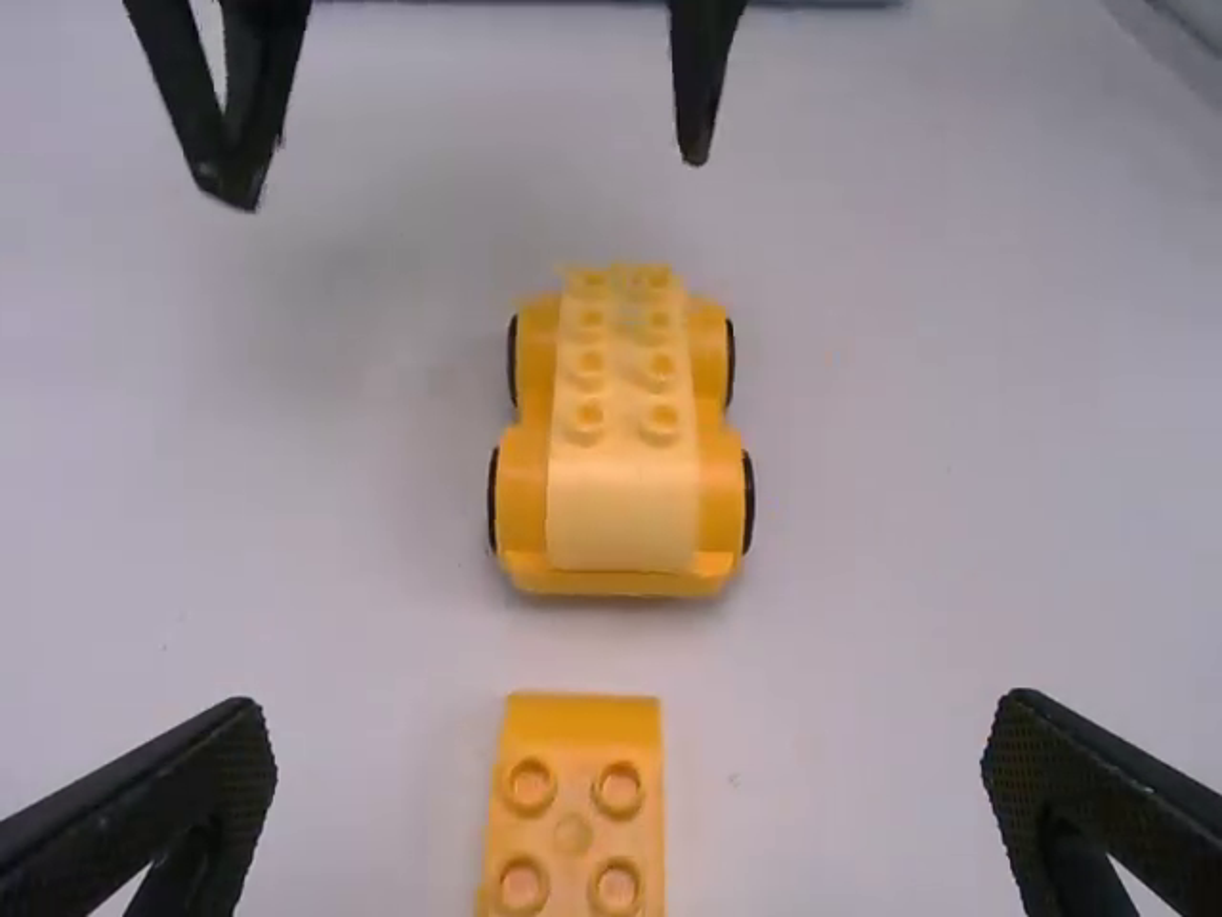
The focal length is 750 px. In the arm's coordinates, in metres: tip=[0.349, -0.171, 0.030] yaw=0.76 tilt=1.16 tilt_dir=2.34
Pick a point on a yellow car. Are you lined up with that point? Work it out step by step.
Yellow car: at (623, 449)
Spot straight below the gripper: (637, 833)
Offset right in the image ≈ -0.002 m
Offset up in the image ≈ 0.069 m
Image right, in the arm's axes = (cos(yaw), sin(yaw)) = (cos(0.76), sin(0.76)) = (0.725, 0.689)
Image up, in the arm's axes = (-sin(yaw), cos(yaw)) = (-0.689, 0.725)
Move = offset right × image right + offset up × image up = -0.002 × (0.725, 0.689) + 0.069 × (-0.689, 0.725) = (-0.049, 0.049) m
New position = tip + move = (0.349, -0.171) + (-0.049, 0.049) = (0.300, -0.122) m
Length of the move = √((-0.049)² + 0.049²) = 0.069 m
Lined up (within 0.02 m)? 0.069 ≥ 0.02, so no
